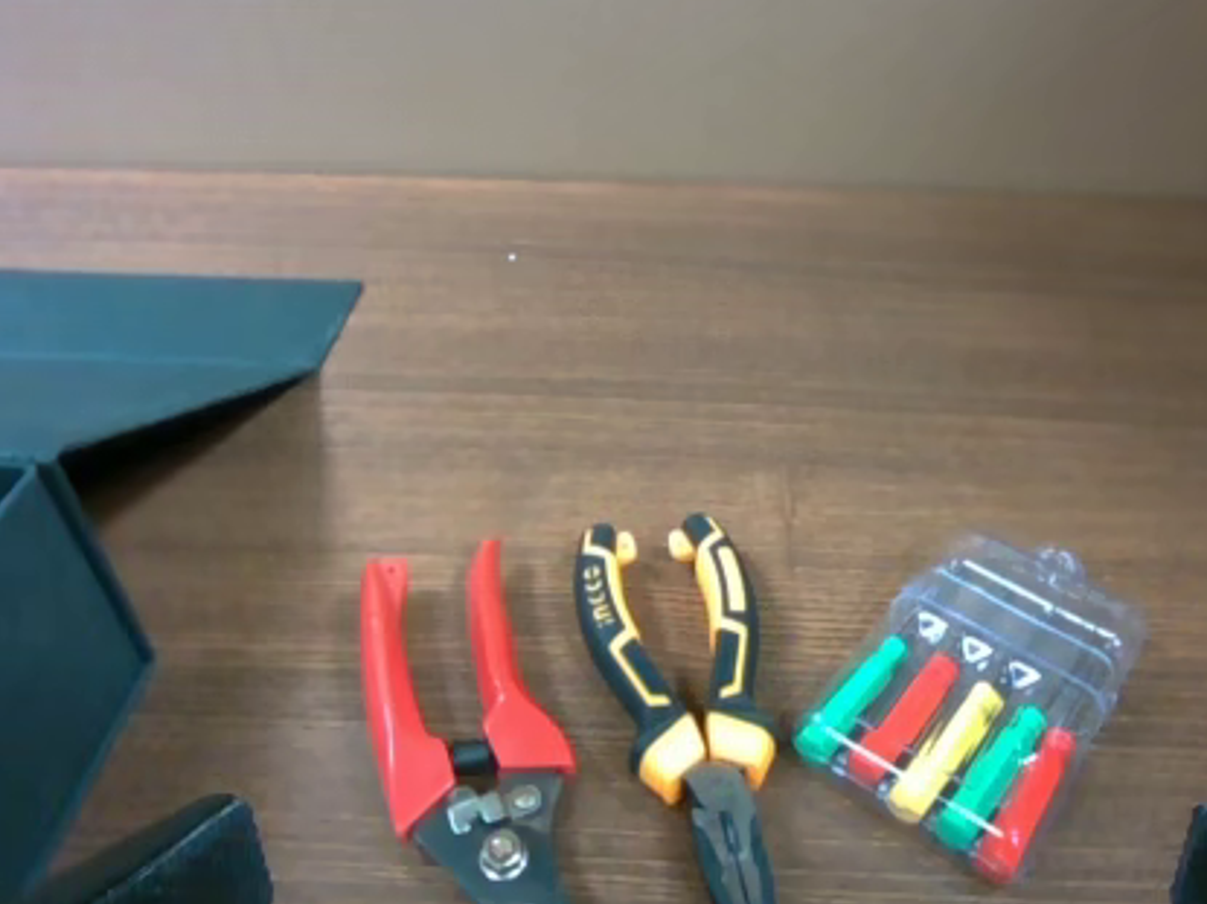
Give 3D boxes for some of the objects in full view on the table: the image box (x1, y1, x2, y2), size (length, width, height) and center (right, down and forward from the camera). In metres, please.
1. clear plastic screwdriver case: [794, 535, 1146, 884], [0.115, 0.071, 0.018], [0.117, 0.071, 0.278] m

